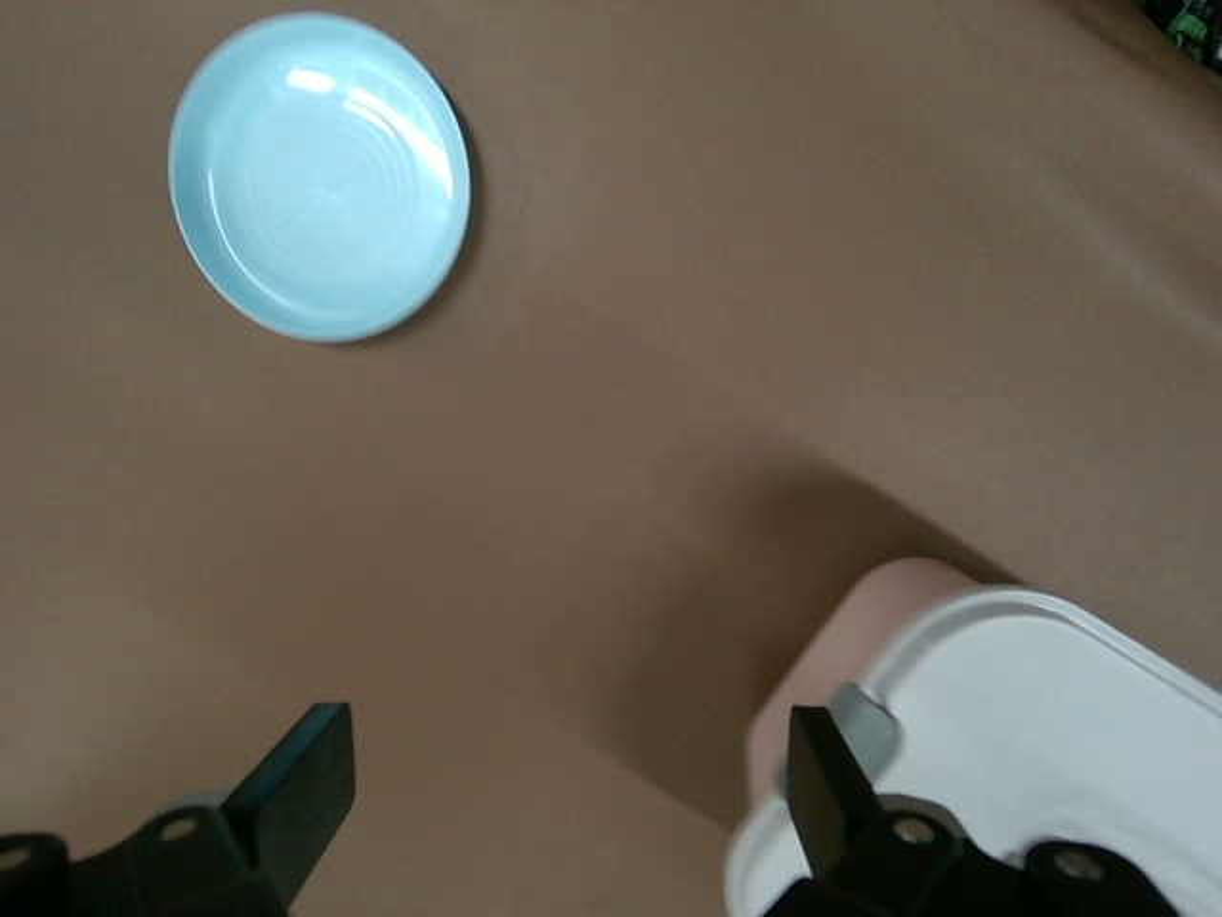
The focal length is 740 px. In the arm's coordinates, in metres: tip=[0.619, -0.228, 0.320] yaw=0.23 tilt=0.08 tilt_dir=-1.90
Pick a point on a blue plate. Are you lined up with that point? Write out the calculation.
Blue plate: pixel (319, 176)
Going straight down, the gripper lands at: (622, 484)
Error right in the picture ≈ -0.182 m
Error up in the picture ≈ 0.197 m
Picture right, in the arm's axes = (cos(yaw), sin(yaw)) = (cos(0.23), sin(0.23)) = (0.974, 0.228)
Picture up, in the arm's axes = (-sin(yaw), cos(yaw)) = (-0.228, 0.974)
Move = error right × picture right + error up × picture up = -0.182 × (0.974, 0.228) + 0.197 × (-0.228, 0.974) = (-0.222, 0.150) m
Goal = tip + move = (0.619, -0.228) + (-0.222, 0.150) = (0.397, -0.078) m
Distance to move = √((-0.222)² + 0.150²) = 0.268 m
Lined up (within 0.02 m)? 0.268 ≥ 0.02, so no
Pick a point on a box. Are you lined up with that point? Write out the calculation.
Box: pixel (1032, 709)
Going straight down, the gripper lands at: (622, 484)
Error right in the picture ≈ 0.191 m
Error up in the picture ≈ -0.080 m
Picture right, in the arm's axes = (cos(yaw), sin(yaw)) = (cos(0.23), sin(0.23)) = (0.974, 0.228)
Picture up, in the arm's axes = (-sin(yaw), cos(yaw)) = (-0.228, 0.974)
Move = error right × picture right + error up × picture up = 0.191 × (0.974, 0.228) + (-0.080) × (-0.228, 0.974) = (0.204, -0.034) m
Goal = tip + move = (0.619, -0.228) + (0.204, -0.034) = (0.823, -0.262) m
Distance to move = √(0.204² + (-0.034)²) = 0.207 m
Lined up (within 0.02 m)? 0.207 ≥ 0.02, so no
